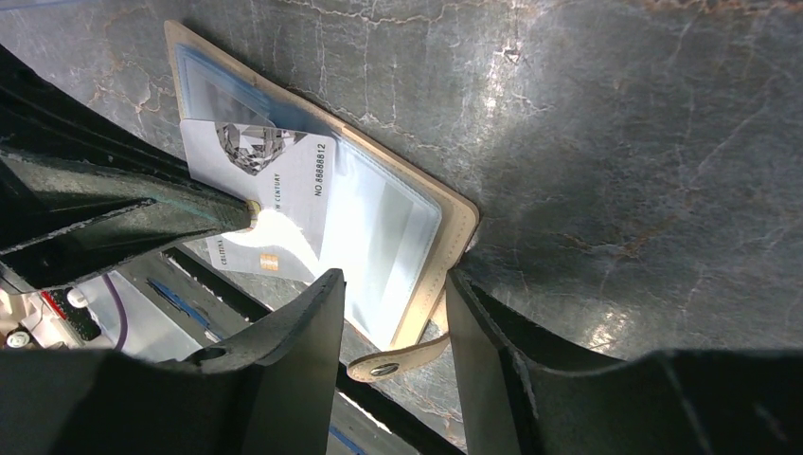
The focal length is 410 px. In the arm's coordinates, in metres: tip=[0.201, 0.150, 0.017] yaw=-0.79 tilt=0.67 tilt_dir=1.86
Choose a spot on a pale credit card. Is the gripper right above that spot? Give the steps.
Pale credit card: pixel (263, 163)
Where the gripper would land: (409, 263)
Gap right in the picture ≈ -0.058 m
Gap up in the picture ≈ 0.032 m
Picture right, in the arm's axes = (cos(yaw), sin(yaw)) = (cos(-0.79), sin(-0.79)) = (0.704, -0.710)
Picture up, in the arm's axes = (-sin(yaw), cos(yaw)) = (0.710, 0.704)
Move = gap right * picture right + gap up * picture up = -0.058 * (0.704, -0.710) + 0.032 * (0.710, 0.704) = (-0.018, 0.064) m
Goal = tip + move = (0.201, 0.150) + (-0.018, 0.064) = (0.183, 0.214) m
Distance to move = sqrt((-0.018)^2 + 0.064^2) = 0.066 m
Lined up (within 0.02 m)? 0.066 >= 0.02, so no
